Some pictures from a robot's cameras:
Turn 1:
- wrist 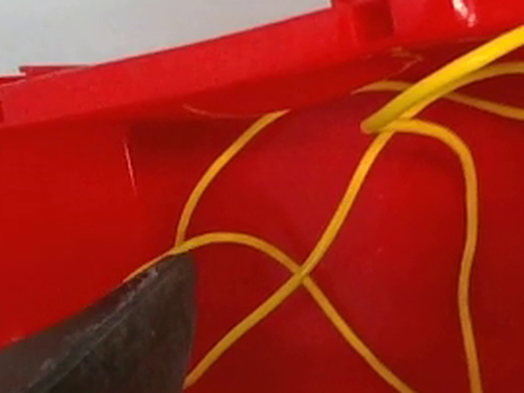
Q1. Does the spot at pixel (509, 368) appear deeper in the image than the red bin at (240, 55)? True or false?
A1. true

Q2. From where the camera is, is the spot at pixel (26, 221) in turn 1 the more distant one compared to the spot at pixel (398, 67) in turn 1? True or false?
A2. true

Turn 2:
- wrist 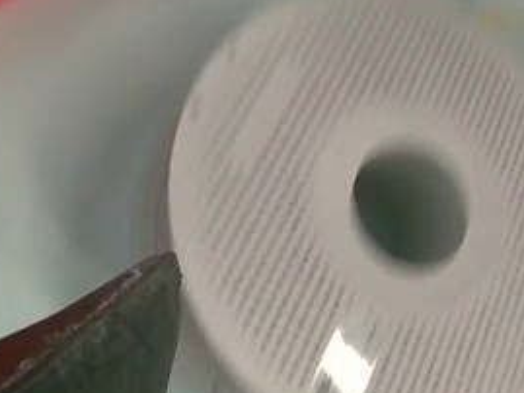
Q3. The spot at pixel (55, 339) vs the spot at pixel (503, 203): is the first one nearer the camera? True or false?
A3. true

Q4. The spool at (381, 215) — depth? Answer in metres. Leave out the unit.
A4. 0.344

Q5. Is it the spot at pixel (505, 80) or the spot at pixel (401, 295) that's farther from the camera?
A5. spot at pixel (505, 80)

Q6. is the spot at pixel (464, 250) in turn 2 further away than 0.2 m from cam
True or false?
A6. true

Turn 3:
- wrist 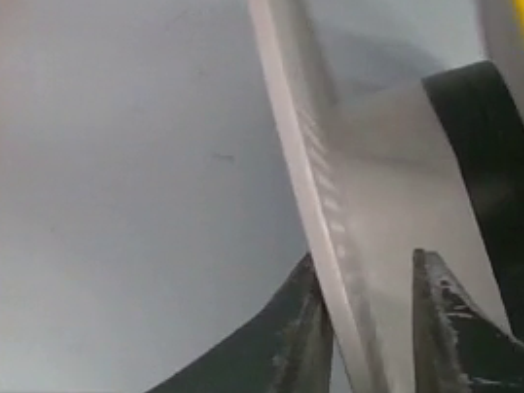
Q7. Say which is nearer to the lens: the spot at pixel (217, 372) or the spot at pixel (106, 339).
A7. spot at pixel (217, 372)

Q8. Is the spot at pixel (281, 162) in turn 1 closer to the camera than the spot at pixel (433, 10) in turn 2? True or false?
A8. true

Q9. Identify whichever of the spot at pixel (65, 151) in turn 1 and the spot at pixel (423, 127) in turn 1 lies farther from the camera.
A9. spot at pixel (65, 151) in turn 1

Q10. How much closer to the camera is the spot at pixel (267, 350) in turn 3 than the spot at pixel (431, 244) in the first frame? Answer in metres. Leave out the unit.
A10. 0.112

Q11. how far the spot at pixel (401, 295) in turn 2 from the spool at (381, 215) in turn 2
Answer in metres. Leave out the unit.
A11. 0.057

